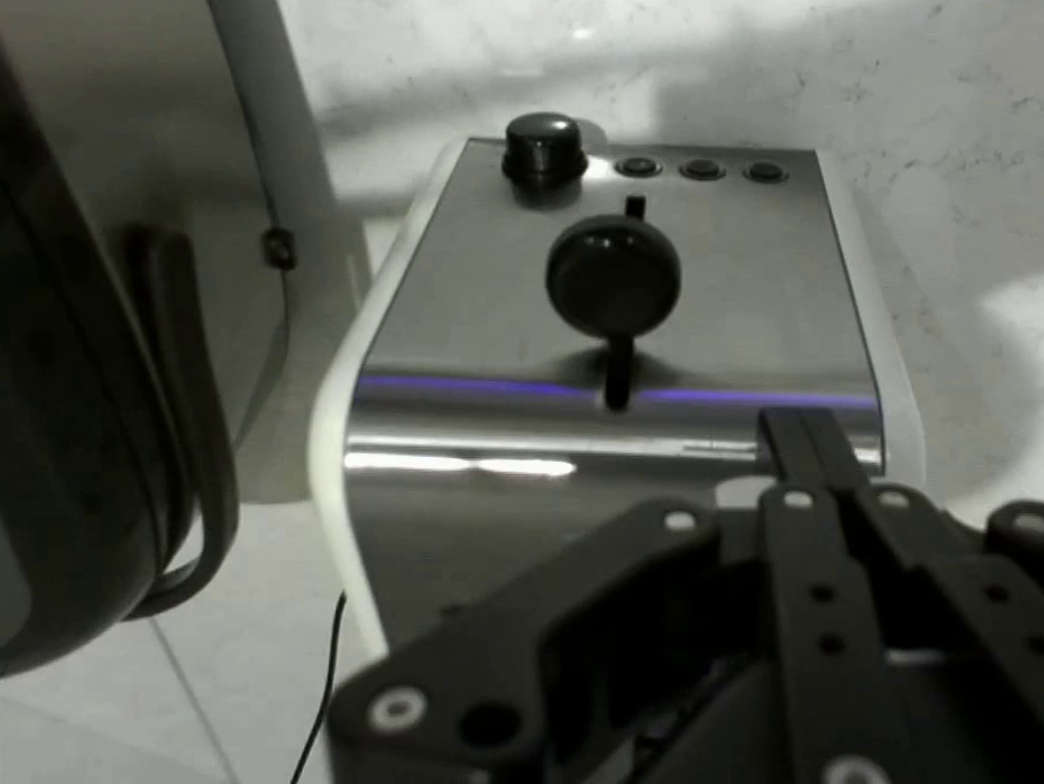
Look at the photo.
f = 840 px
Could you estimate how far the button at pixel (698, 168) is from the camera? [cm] 29.4 cm.
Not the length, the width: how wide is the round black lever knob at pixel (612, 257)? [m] 0.032 m.
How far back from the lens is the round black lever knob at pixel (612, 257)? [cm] 19.7 cm.
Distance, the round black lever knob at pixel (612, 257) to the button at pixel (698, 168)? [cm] 11.0 cm.
